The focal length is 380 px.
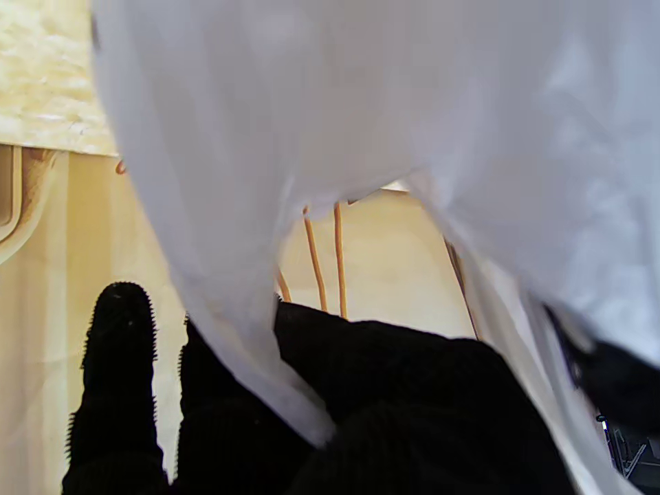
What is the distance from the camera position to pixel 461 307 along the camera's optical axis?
2.186ft

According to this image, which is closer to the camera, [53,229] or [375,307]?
[53,229]

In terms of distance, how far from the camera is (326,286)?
56.4 centimetres

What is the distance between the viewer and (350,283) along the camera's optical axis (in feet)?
1.909

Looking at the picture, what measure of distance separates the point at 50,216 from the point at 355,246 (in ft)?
1.315

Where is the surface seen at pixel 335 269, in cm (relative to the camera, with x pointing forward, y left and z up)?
(58.0, -0.8, -3.4)

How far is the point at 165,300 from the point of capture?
0.395 metres

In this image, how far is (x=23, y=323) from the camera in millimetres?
307

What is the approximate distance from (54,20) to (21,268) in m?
0.208

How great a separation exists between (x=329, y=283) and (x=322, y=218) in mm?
107

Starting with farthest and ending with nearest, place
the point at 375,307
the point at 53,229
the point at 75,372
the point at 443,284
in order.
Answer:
the point at 443,284 → the point at 375,307 → the point at 53,229 → the point at 75,372

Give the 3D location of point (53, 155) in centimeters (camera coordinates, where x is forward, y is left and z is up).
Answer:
(38.0, 28.3, 9.4)

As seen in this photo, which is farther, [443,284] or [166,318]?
[443,284]

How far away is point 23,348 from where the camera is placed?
299 millimetres

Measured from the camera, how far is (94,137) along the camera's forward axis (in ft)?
1.226

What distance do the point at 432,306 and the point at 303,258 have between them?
0.241 m

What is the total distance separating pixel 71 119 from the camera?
1.121ft

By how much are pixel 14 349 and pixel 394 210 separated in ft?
1.801

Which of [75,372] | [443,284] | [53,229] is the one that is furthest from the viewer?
[443,284]

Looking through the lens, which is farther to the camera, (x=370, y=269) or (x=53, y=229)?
(x=370, y=269)

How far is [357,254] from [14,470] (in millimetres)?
460

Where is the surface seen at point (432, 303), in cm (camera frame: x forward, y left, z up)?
(63.8, -17.3, -9.5)

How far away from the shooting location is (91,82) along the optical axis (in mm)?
301
